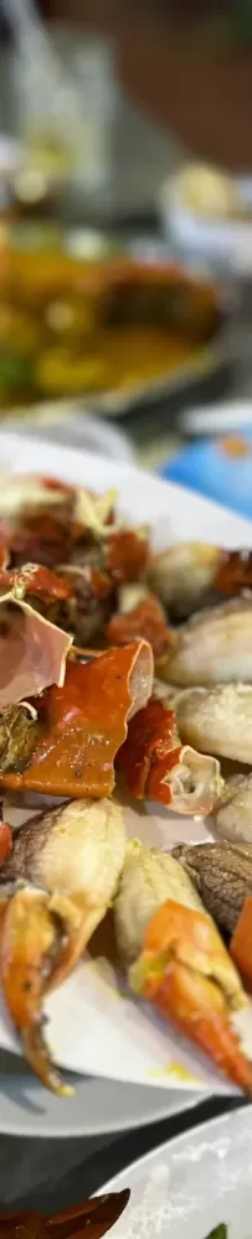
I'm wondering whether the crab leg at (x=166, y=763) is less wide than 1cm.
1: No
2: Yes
1: No
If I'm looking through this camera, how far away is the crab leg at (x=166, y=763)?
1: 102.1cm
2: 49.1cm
2: 49.1cm
